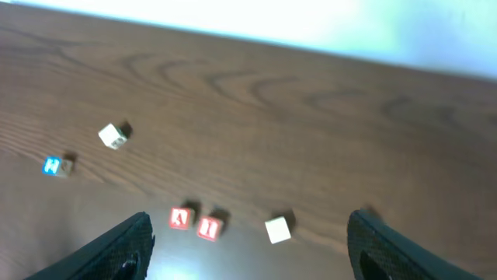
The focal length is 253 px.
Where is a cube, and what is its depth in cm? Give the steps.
Location: (181, 220)
Edge pixels: (169, 216), (190, 220)
Size in pixels = sqrt((190 - 169)^2 + (220 - 216)^2) = 21 px
Physical size: about 3.6 cm
Depth = focal length * physical size / size in pixels = 253 * 3.6 / 21 = 43.4 cm
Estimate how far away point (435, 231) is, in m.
0.38
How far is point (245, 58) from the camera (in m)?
0.51
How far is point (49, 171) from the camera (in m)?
0.46
